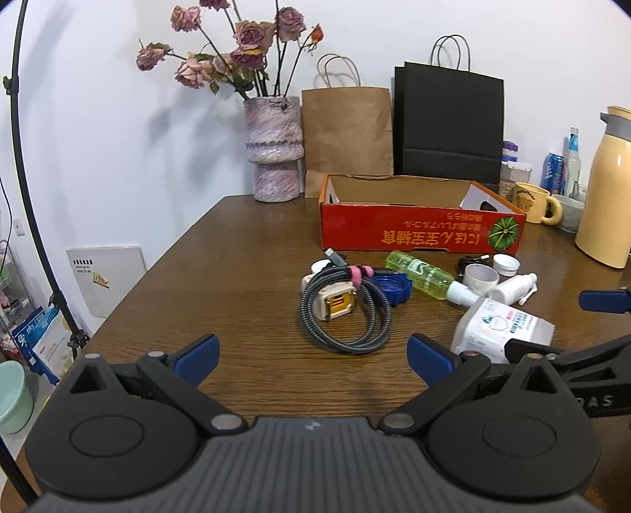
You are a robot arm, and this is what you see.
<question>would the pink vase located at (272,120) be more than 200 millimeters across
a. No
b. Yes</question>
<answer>a. No</answer>
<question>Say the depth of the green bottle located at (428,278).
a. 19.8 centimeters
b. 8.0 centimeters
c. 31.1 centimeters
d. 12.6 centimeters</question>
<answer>c. 31.1 centimeters</answer>
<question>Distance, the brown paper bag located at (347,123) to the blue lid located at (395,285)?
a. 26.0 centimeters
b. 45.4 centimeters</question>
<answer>b. 45.4 centimeters</answer>
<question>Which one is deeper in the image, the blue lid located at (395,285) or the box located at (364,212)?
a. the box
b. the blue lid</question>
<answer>a. the box</answer>
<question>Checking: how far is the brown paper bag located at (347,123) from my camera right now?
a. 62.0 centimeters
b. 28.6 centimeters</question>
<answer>a. 62.0 centimeters</answer>
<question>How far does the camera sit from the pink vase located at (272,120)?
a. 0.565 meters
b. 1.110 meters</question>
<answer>a. 0.565 meters</answer>
